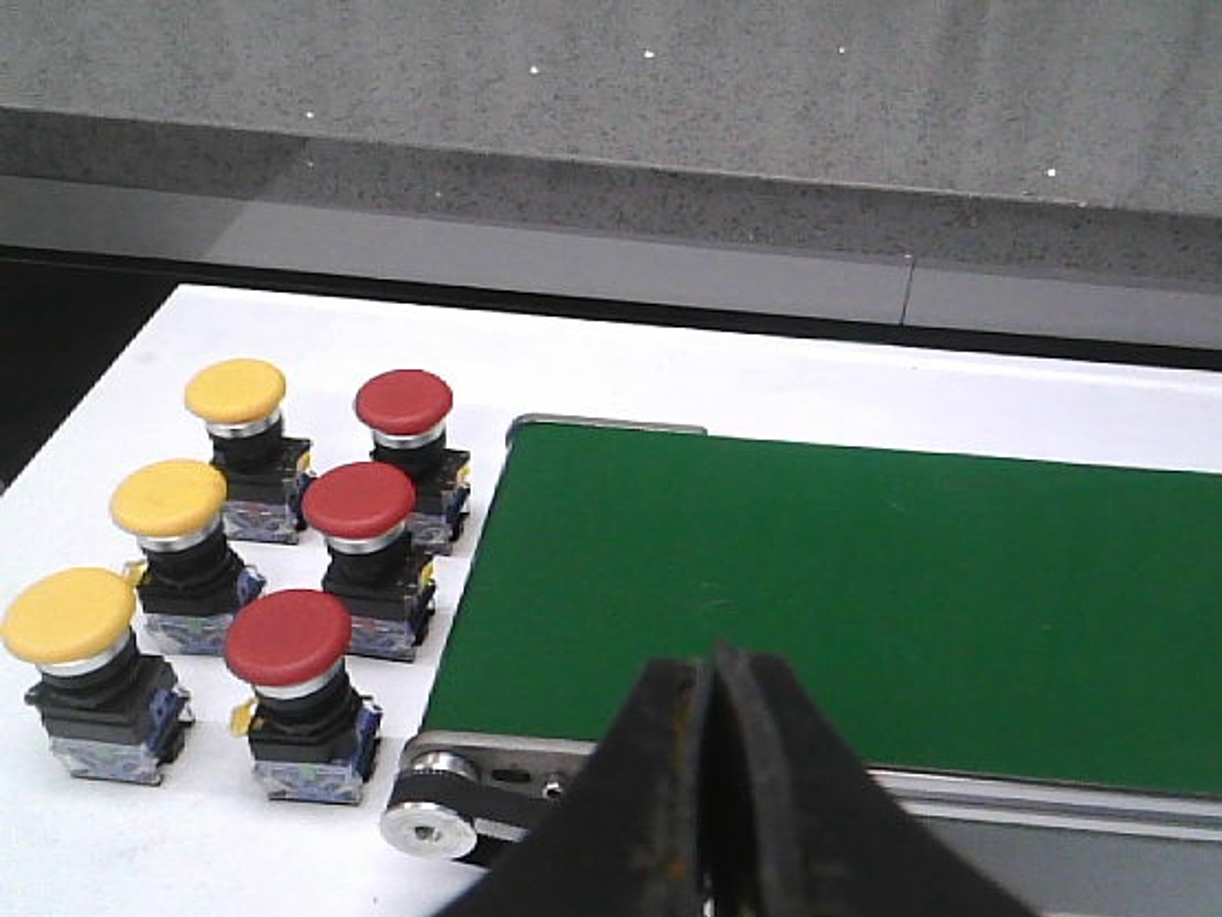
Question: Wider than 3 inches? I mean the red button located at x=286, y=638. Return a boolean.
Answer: false

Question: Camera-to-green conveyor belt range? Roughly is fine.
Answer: 14 inches

